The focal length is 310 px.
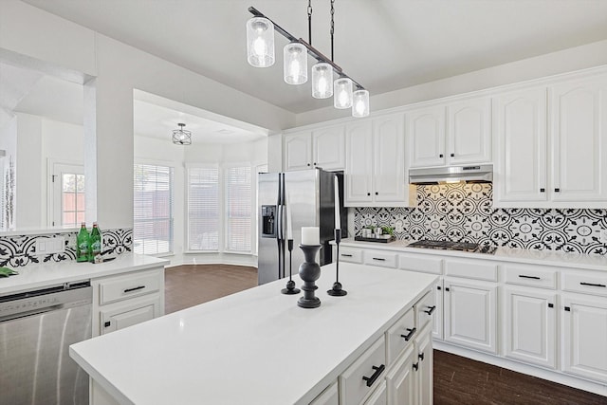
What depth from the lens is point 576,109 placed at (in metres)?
2.42

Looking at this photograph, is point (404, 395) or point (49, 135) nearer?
point (404, 395)

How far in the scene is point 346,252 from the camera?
3369 millimetres

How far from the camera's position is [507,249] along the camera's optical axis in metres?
2.83

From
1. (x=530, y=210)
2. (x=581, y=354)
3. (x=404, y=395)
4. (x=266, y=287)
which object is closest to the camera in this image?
(x=404, y=395)

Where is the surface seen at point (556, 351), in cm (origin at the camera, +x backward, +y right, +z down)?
(-229, 187, 110)

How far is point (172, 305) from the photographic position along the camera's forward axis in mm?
4102

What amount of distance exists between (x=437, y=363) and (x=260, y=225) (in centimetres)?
234

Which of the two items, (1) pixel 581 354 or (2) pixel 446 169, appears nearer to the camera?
(1) pixel 581 354

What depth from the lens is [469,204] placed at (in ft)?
10.5

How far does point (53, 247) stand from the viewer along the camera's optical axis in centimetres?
223

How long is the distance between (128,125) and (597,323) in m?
3.85

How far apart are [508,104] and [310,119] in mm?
2436

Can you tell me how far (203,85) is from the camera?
3246 mm

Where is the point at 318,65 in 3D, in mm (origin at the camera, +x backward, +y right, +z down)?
(-1467, 70, -649)

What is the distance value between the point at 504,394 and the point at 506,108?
7.41ft

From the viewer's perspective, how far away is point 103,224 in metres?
2.43

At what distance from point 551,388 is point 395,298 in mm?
1844

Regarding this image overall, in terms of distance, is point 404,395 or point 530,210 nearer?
point 404,395

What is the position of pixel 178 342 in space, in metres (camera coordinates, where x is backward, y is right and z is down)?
(-0.99, -0.40, 0.45)

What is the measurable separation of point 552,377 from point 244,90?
392cm

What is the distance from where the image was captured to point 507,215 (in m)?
2.97

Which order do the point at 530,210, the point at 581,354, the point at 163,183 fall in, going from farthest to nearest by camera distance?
the point at 163,183 → the point at 530,210 → the point at 581,354
